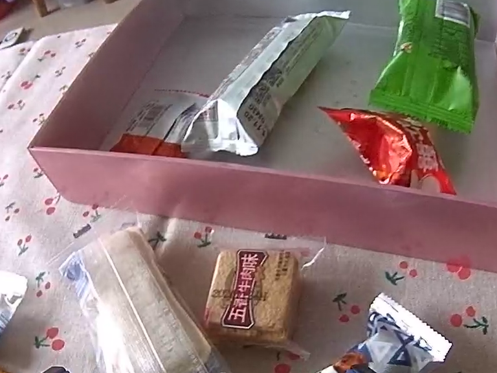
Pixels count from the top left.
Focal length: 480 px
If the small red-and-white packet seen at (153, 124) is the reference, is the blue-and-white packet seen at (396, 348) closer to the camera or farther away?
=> closer
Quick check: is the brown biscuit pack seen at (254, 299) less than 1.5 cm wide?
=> no
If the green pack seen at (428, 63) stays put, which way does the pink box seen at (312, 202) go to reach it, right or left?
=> right
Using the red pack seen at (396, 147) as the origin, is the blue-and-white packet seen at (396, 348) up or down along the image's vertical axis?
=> down
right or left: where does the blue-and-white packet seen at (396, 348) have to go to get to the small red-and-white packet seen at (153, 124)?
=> left
